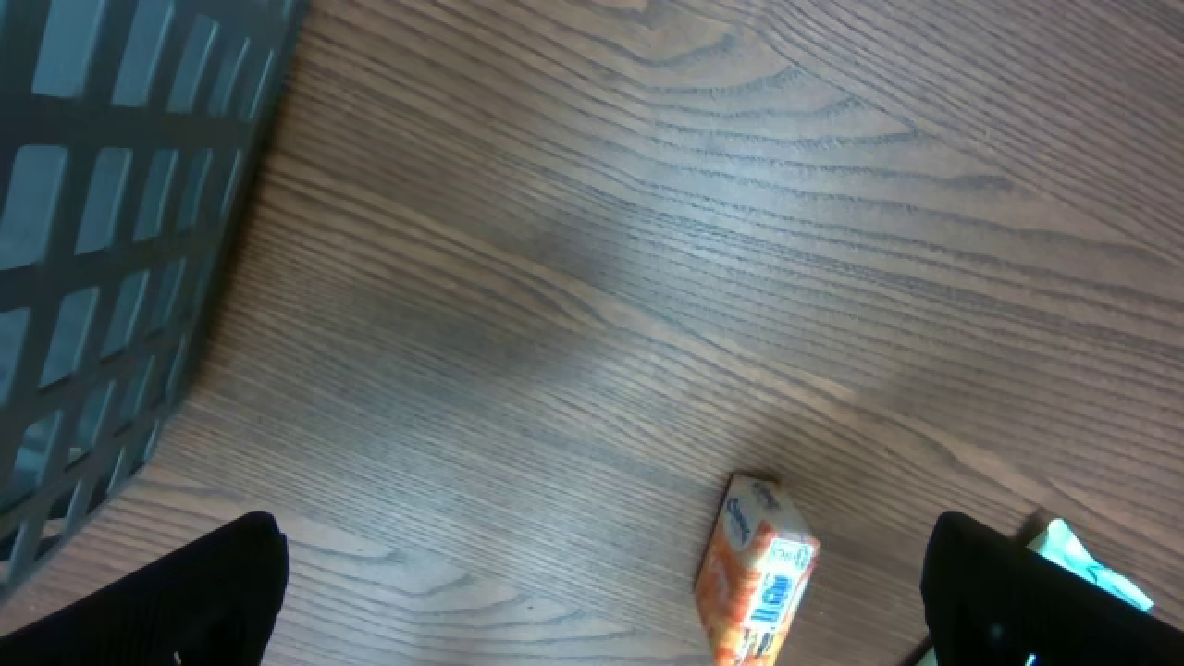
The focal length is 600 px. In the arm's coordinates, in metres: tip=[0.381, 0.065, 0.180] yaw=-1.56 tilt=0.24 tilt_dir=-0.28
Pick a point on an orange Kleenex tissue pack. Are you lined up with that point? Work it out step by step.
Orange Kleenex tissue pack: at (763, 548)
Going straight down, the gripper lands at: (564, 318)
Error right in the image ≈ 0.083 m
Error up in the image ≈ -0.090 m
Image right, in the arm's axes = (cos(yaw), sin(yaw)) = (cos(-1.56), sin(-1.56)) = (0.011, -1.000)
Image up, in the arm's axes = (-sin(yaw), cos(yaw)) = (1.000, 0.011)
Move = error right * image right + error up * image up = 0.083 * (0.011, -1.000) + (-0.090) * (1.000, 0.011) = (-0.089, -0.084) m
Target = tip + move = (0.381, 0.065) + (-0.089, -0.084) = (0.292, -0.019) m
Length of the move = sqrt((-0.089)^2 + (-0.084)^2) = 0.122 m
Lined up (within 0.02 m)? 0.122 >= 0.02, so no
